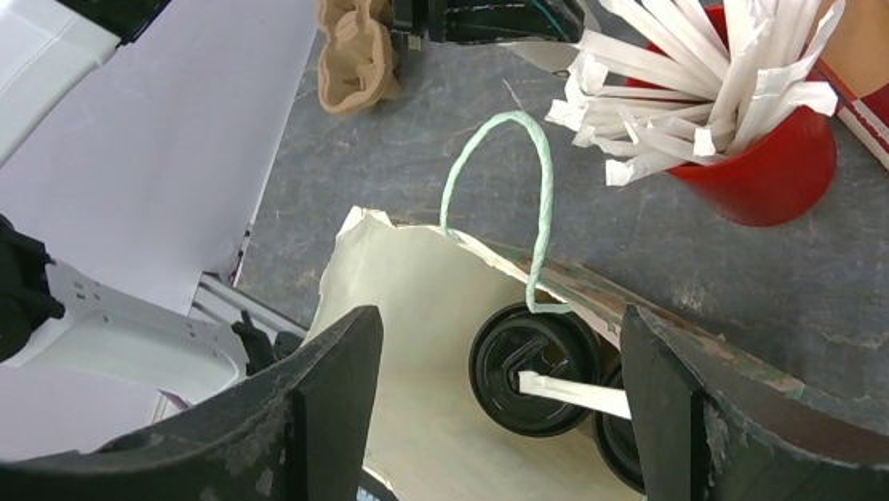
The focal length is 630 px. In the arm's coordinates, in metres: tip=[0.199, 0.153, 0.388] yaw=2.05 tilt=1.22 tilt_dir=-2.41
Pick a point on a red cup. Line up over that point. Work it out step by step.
Red cup: pixel (765, 186)
Where the gripper would land: (794, 377)
Offset right in the picture ~ 0.013 m (measured parallel to the ground, though from here the point appears left of the landing spot)
Offset up in the picture ~ 0.115 m
Picture right, in the arm's axes = (cos(yaw), sin(yaw)) = (cos(2.05), sin(2.05)) = (-0.461, 0.887)
Picture up, in the arm's axes = (-sin(yaw), cos(yaw)) = (-0.887, -0.461)
Move = offset right * picture right + offset up * picture up = 0.013 * (-0.461, 0.887) + 0.115 * (-0.887, -0.461) = (-0.108, -0.041) m
Target = tip + move = (0.199, 0.153) + (-0.108, -0.041) = (0.091, 0.112) m
Length of the move = sqrt((-0.108)**2 + (-0.041)**2) = 0.116 m
Lined up already (within 0.02 m)? 0.116 >= 0.02, so no
